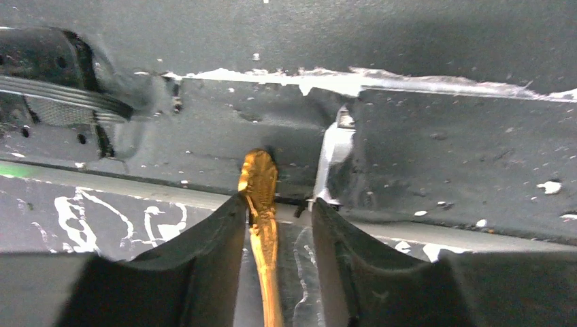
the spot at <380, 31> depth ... 11.3 cm.
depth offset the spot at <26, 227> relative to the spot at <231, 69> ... 8.4 cm.
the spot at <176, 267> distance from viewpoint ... 6.2 cm.
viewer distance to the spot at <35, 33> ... 14.3 cm.
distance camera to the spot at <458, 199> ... 13.4 cm.
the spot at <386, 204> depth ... 14.3 cm.
